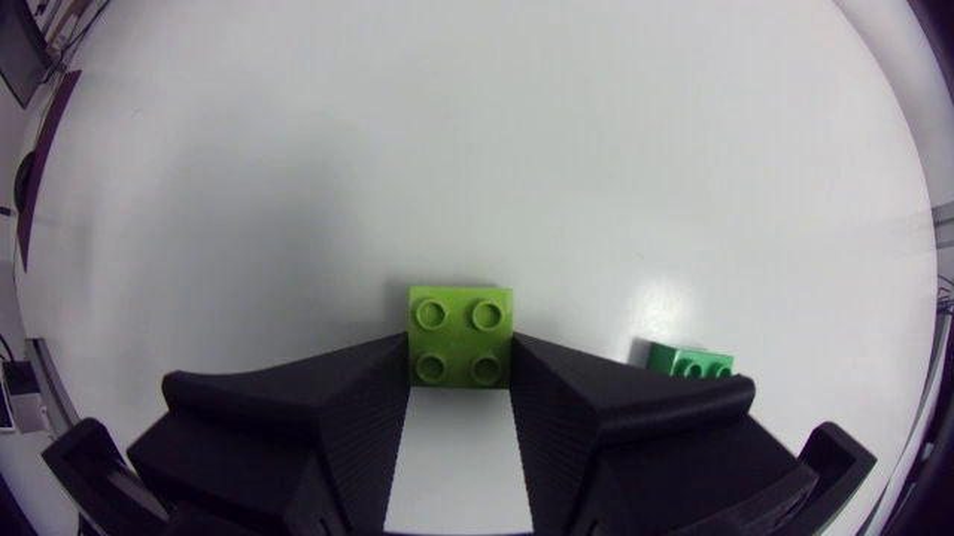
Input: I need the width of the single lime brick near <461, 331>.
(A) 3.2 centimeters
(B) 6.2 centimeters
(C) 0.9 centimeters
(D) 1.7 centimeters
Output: A
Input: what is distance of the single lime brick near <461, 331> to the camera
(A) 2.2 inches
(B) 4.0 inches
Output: B
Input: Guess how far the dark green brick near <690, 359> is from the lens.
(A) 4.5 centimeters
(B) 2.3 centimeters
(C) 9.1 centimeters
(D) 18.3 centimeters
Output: C
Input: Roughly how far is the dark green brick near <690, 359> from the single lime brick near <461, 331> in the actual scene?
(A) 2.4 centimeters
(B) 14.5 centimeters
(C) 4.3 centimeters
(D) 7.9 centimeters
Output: D
